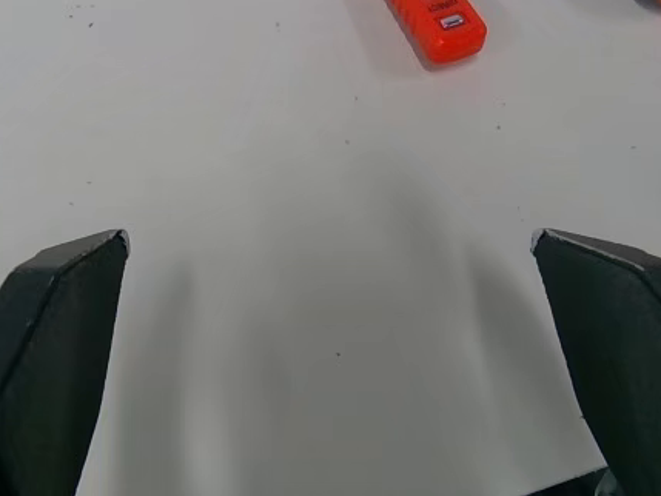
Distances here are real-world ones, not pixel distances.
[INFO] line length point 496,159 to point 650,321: 3.7 inches
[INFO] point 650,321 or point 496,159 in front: point 650,321
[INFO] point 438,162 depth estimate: 6.4 inches
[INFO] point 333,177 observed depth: 6.4 inches
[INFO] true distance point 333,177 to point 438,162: 1.1 inches
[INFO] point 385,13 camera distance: 7.1 inches
